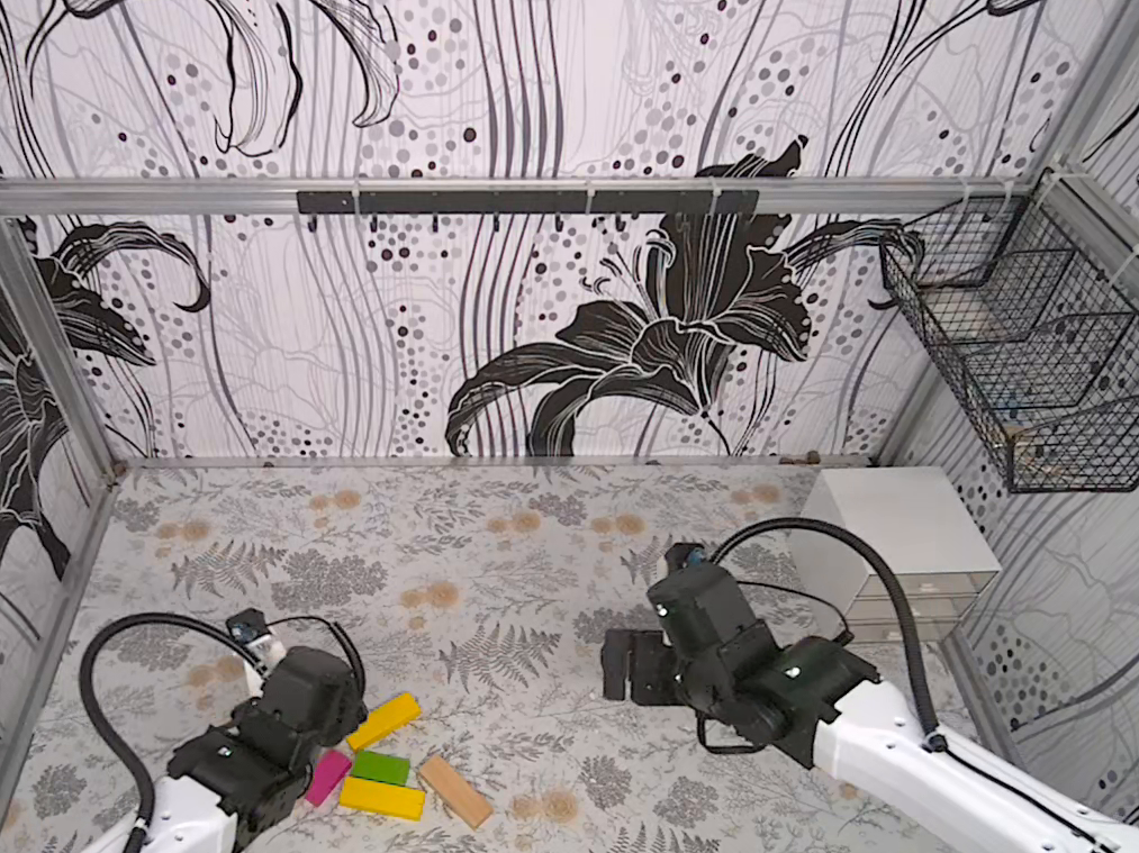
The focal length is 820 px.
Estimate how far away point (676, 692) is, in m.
0.71
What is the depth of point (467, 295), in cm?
106.9
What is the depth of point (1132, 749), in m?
0.83
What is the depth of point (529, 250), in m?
1.02
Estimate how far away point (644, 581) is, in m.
1.09
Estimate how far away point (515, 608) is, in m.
1.07
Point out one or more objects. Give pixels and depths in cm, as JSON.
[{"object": "black wire basket", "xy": [1059, 344], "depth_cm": 90.8}]
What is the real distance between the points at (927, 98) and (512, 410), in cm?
60.6
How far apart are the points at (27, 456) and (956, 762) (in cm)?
106.0
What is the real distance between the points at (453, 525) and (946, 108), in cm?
74.8
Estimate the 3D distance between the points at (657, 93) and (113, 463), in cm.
90.5
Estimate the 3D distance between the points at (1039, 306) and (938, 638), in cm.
40.7
